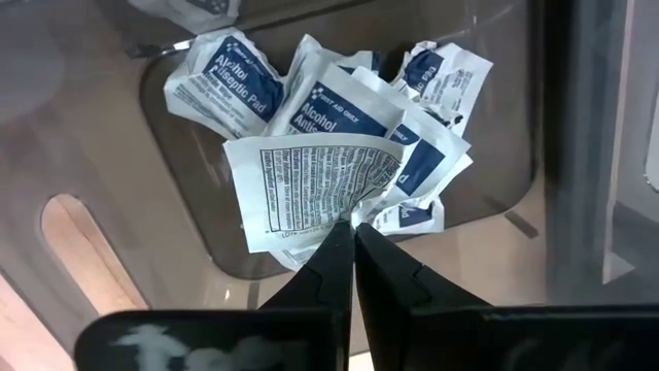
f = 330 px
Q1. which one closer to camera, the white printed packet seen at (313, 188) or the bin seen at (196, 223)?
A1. the white printed packet

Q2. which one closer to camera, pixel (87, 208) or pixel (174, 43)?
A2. pixel (174, 43)

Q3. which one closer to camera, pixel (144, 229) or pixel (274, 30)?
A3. pixel (274, 30)

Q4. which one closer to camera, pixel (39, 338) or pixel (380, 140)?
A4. pixel (380, 140)

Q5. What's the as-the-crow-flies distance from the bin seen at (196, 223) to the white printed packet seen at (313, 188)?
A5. 80 millimeters

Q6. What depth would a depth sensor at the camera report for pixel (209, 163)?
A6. 154 millimeters

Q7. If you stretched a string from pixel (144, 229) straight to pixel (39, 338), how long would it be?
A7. 94 millimeters

